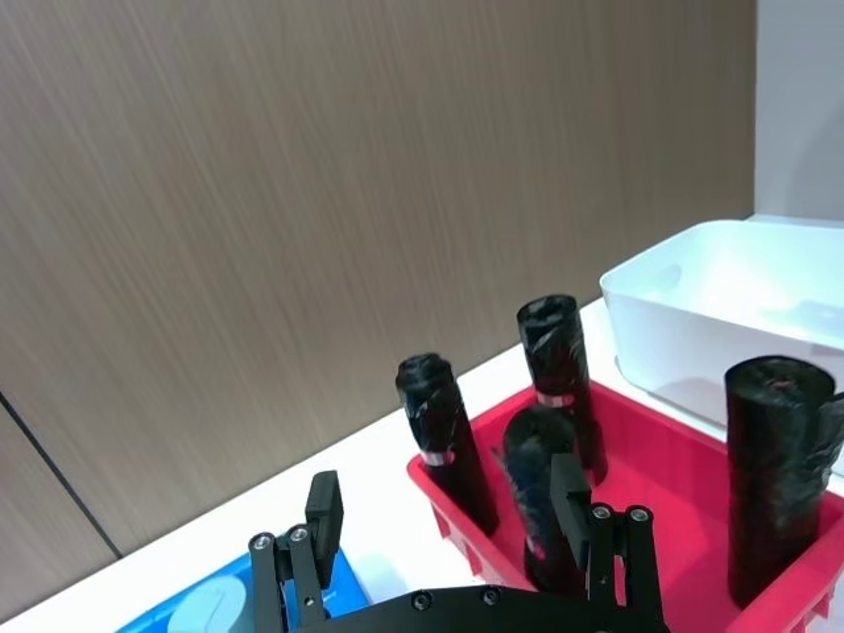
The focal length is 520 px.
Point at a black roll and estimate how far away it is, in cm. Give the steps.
Position in the image: (429, 392)
Edge pixels: (422, 455), (473, 437)
Span in the image = sqrt((473 - 422)^2 + (455 - 437)^2) = 54 px
Actual span: about 4.0 cm
Distance from the camera = focal length * actual span / span in the image = 520 * 4.0 / 54 = 38.5 cm
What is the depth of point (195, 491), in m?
0.52
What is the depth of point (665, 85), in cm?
67.4
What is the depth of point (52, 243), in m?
0.41
